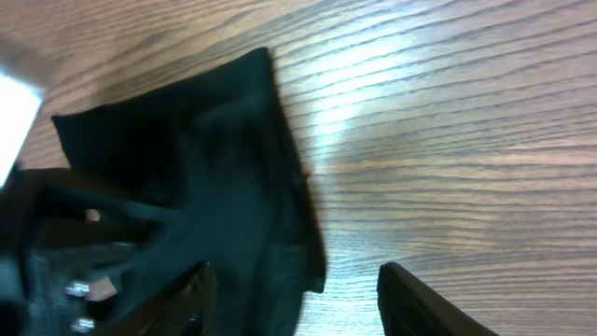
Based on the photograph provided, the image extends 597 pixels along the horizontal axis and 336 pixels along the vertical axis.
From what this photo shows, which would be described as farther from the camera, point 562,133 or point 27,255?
point 562,133

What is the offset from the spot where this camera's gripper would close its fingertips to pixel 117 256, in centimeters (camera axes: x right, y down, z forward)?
(-8.4, 0.7, 4.7)

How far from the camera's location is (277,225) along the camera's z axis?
9.42 inches

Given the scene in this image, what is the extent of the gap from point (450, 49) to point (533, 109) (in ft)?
0.21

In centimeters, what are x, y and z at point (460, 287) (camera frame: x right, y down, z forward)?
(12.0, 8.8, 21.9)

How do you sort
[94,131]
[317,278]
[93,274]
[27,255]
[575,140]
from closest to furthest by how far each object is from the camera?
[27,255]
[93,274]
[575,140]
[317,278]
[94,131]

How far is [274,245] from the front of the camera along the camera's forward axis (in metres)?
0.24

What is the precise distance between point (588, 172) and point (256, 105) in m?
0.22

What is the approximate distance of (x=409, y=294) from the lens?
7.0 cm

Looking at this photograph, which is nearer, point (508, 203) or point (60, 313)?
point (60, 313)

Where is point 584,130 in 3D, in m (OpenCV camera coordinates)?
(0.179, -0.023, 0.186)

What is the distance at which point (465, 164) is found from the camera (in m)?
0.20

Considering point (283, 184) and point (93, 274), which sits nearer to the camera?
point (93, 274)

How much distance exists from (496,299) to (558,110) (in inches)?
5.28

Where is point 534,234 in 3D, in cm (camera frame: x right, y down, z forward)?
(16.1, 4.6, 20.2)

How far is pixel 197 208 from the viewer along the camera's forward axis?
254mm

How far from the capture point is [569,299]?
204 millimetres

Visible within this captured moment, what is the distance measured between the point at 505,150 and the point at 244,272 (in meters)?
0.21

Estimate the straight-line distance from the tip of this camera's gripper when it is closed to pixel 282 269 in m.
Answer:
0.16

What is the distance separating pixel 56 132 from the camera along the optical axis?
27.8 centimetres

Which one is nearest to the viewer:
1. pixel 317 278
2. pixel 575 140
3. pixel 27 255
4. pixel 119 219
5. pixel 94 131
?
pixel 27 255

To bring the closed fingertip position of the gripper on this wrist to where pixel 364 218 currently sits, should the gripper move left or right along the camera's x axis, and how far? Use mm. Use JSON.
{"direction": "right", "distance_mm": 51}

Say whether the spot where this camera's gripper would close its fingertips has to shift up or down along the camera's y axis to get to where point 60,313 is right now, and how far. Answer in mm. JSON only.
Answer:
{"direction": "down", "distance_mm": 27}

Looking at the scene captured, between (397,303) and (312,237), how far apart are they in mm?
161

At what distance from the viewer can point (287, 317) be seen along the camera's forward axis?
0.25m

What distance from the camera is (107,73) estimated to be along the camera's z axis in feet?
0.84

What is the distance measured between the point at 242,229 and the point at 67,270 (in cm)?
13.4
